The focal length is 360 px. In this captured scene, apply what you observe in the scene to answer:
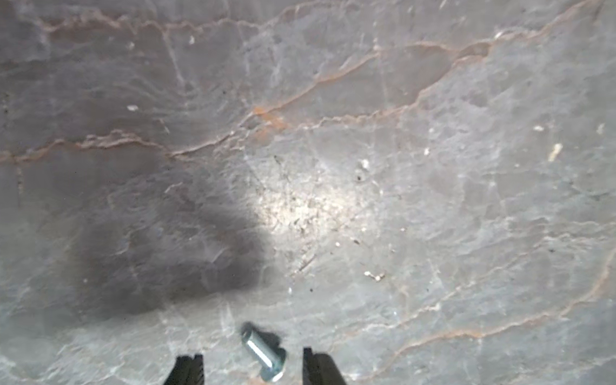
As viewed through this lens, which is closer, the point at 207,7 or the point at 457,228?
the point at 207,7

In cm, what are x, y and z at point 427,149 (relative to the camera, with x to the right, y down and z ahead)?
(3.6, -1.3, 12.1)

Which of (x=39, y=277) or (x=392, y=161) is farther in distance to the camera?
(x=392, y=161)

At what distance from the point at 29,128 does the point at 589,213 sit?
0.633 ft

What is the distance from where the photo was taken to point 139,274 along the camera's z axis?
0.326 ft

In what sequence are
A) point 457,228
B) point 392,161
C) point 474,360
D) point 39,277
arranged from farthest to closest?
point 474,360
point 457,228
point 392,161
point 39,277

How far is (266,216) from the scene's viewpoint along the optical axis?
0.354 ft

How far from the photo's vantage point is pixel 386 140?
0.114 meters

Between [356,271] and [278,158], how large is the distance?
0.049 meters

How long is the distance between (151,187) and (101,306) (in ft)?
0.123

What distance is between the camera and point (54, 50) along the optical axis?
7.2 centimetres

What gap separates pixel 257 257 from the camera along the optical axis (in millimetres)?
112

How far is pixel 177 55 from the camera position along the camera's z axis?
0.272ft

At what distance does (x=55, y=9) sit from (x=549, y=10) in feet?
0.443

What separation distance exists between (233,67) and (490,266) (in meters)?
0.119

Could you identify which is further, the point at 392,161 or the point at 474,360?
the point at 474,360

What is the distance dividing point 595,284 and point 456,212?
0.290 feet

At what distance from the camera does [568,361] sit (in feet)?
0.638

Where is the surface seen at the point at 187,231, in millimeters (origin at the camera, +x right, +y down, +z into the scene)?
(-35, 10, 100)

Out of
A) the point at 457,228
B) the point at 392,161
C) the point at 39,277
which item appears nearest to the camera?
the point at 39,277

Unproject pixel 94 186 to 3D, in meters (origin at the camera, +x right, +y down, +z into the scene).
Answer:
(-0.055, -0.001, 0.086)

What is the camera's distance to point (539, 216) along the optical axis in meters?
0.151

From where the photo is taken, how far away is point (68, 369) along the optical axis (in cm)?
10.2
